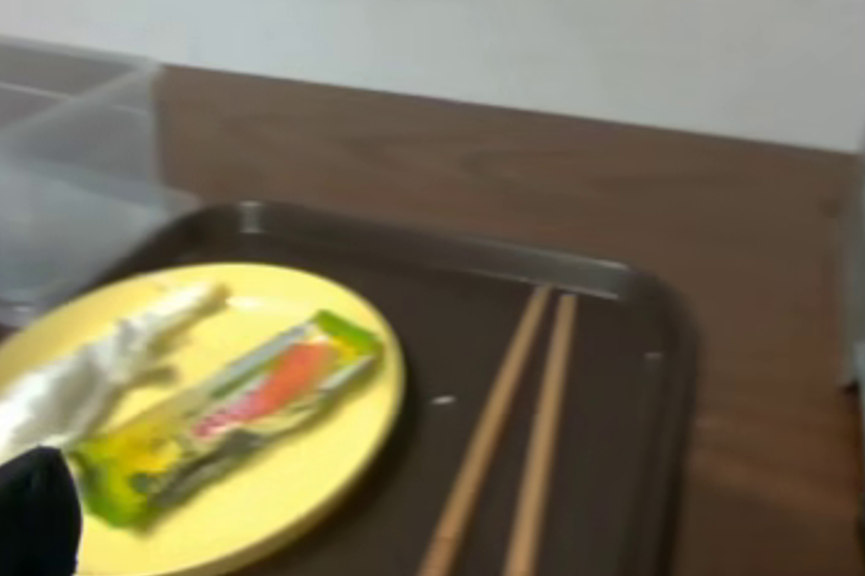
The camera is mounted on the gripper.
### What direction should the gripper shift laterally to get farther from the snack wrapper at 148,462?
Right

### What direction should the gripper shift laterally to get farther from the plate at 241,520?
Right

